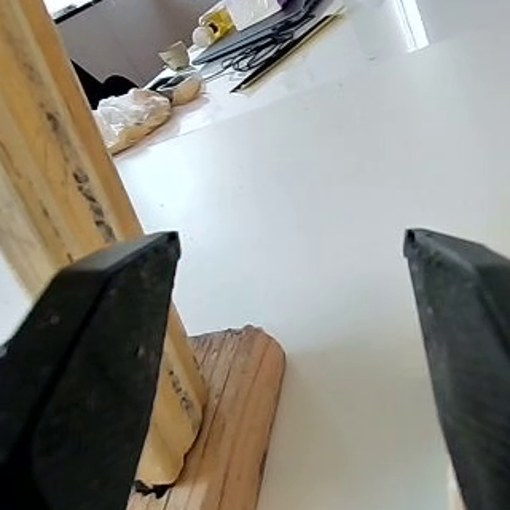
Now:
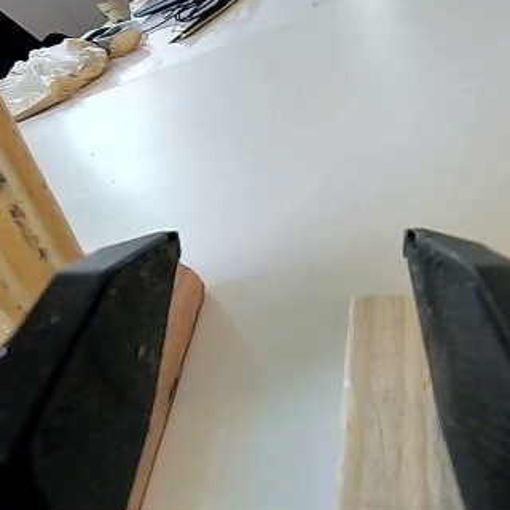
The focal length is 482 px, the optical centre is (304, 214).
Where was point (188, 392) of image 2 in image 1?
[276, 471]
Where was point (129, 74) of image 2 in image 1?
[191, 122]
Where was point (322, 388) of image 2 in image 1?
[416, 479]
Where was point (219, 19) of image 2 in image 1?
[277, 70]
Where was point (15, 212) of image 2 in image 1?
hidden
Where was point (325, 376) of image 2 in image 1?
[418, 467]
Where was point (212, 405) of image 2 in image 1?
[301, 487]
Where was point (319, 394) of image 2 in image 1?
[413, 486]
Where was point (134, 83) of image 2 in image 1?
[197, 133]
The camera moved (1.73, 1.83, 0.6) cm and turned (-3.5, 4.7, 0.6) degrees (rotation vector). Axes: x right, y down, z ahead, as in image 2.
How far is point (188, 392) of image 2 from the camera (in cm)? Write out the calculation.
Match in image 1: (276, 471)
Lens distortion: small
Without the rotation = (276, 471) rotated by (3.5, -4.7, -0.6) degrees = (240, 437)
Parallax in x = 240 - 188 = 52 px
Pixels from centre = 240 - 304 = -64 px
Depth = (focal length * move right - pixels from centre * move ahead) / parallax = (482 * 1.73 - (-64) * 0.6) / 52 = (833.86 - (-38.4)) / 52 = 872.26 / 52 = 16.8 cm
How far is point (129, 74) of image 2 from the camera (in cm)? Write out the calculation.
Match in image 1: (191, 122)
Lens distortion: small
Without the rotation = (191, 122) rotated by (3.5, -4.7, -0.6) degrees = (145, 90)
Parallax in x = 145 - 129 = 16 px
Pixels from centre = 145 - 304 = -159 px
Depth = (focal length * move right - pixels from centre * move ahead) / parallax = (482 * 1.73 - (-159) * 0.6) / 16 = (833.86 - (-95.4)) / 16 = 929.26 / 16 = 58.1 cm
